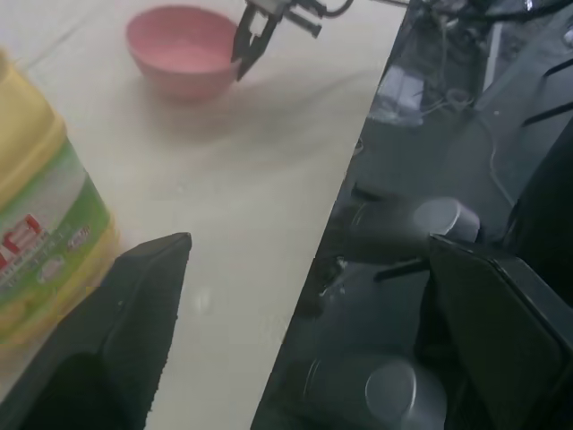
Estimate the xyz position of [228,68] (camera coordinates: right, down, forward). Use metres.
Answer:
(-0.060, -0.153, 0.363)

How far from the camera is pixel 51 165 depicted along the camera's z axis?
18.5 centimetres

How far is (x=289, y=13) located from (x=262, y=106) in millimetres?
100

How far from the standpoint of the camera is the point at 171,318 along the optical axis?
0.270ft

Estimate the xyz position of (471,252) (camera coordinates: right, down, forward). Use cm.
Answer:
(4.3, 0.8, 8.1)

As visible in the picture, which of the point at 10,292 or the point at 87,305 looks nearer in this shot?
the point at 87,305

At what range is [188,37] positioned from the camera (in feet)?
1.333

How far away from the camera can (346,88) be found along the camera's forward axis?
445 mm

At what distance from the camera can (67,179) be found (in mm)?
201

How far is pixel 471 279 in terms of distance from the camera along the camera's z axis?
7.8 centimetres

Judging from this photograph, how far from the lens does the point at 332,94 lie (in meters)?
0.436

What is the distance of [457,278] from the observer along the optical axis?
0.083 meters

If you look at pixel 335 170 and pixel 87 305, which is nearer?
pixel 87 305

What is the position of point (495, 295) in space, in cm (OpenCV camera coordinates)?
(4.3, 1.6, 7.1)

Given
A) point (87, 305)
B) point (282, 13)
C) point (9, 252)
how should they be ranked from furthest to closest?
point (282, 13), point (9, 252), point (87, 305)

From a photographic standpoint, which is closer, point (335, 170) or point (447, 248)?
point (447, 248)

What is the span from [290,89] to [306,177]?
4.90 inches

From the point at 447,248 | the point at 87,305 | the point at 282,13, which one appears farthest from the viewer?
the point at 282,13

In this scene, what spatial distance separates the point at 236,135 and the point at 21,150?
0.240 meters

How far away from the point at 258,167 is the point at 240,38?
0.134 meters

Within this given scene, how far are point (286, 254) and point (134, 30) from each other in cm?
28.5

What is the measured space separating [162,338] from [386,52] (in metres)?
0.506

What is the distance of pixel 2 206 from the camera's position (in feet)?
0.558
